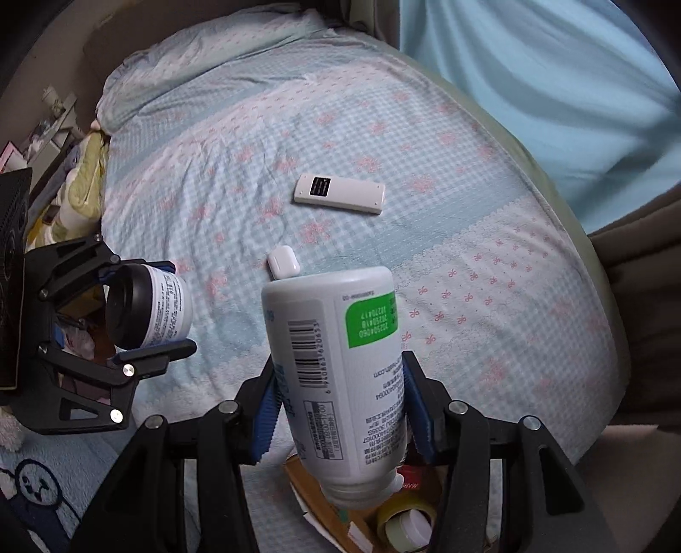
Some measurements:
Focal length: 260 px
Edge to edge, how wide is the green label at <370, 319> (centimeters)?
1.3 cm
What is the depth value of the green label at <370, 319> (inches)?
3.1 in
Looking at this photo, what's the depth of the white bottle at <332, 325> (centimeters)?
7.6 cm
